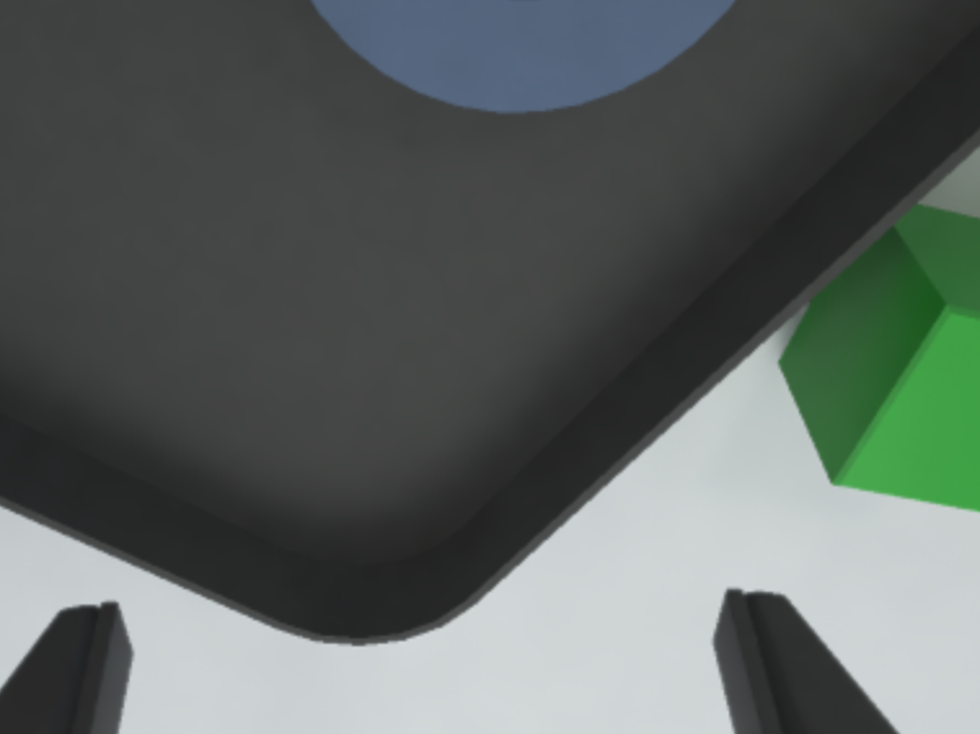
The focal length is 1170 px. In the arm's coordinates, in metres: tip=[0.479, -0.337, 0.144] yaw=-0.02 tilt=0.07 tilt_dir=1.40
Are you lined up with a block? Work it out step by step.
Block: at (960, 363)
Spot straight below the gripper: (404, 119)
Error right in the image ≈ 0.077 m
Error up in the image ≈ -0.024 m
Image right, in the arm's axes = (cos(yaw), sin(yaw)) = (cos(-0.02), sin(-0.02)) = (1.000, -0.020)
Image up, in the arm's axes = (-sin(yaw), cos(yaw)) = (0.020, 1.000)
Move = error right × image right + error up × image up = 0.077 × (1.000, -0.020) + (-0.024) × (0.020, 1.000) = (0.077, -0.026) m
Target = tip + move = (0.479, -0.337) + (0.077, -0.026) = (0.556, -0.363) m
Distance to move = √(0.077² + (-0.026)²) = 0.081 m
Lined up (within 0.02 m)? 0.081 ≥ 0.02, so no
